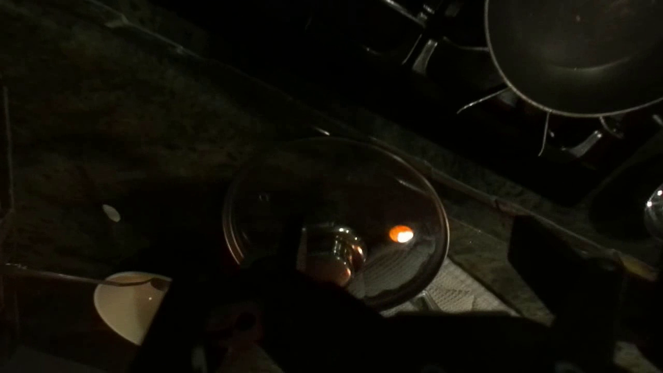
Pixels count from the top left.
Work out how far the white-lined bowl is from the camera's viewpoint. Use cm. Tell me briefly.
That's 34.9 cm.

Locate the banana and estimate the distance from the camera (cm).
No banana in view, so I can't say.

Farther one, the point at (609, 252) or the point at (369, 276)? Tell me briefly.
It would be the point at (609, 252).

So how far is the point at (225, 193) from the point at (482, 304) (cm)? Tell me briefly.
Just about 26.0 cm.

